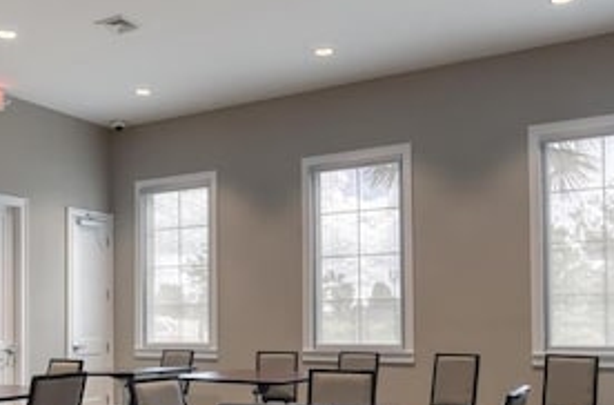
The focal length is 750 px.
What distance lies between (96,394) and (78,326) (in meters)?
0.81

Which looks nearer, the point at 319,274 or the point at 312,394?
the point at 312,394

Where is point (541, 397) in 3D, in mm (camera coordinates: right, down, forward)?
(1885, 1591, 6180)

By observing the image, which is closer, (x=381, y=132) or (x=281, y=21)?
(x=281, y=21)

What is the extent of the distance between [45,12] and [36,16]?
115 mm

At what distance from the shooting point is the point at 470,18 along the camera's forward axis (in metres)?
6.00

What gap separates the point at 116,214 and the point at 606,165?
5065 mm

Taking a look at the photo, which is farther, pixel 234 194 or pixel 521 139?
pixel 234 194

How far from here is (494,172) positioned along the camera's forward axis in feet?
22.0

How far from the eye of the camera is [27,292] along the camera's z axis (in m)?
7.26

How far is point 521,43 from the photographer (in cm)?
659

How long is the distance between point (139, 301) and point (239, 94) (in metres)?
2.53

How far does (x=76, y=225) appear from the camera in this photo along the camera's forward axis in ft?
26.3

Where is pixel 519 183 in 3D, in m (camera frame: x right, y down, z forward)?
(1.75, -0.13, 6.60)

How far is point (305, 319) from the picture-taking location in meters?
7.34

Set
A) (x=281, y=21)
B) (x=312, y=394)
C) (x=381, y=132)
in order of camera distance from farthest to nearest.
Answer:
(x=381, y=132) → (x=281, y=21) → (x=312, y=394)

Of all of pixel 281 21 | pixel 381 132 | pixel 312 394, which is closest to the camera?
pixel 312 394

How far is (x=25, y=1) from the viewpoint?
5.32 m

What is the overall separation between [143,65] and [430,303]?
3.29m

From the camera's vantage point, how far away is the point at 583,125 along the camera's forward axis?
21.2ft

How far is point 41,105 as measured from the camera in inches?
304

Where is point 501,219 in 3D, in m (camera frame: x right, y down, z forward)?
(1.62, 0.17, 6.62)

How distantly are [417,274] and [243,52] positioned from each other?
2463 millimetres
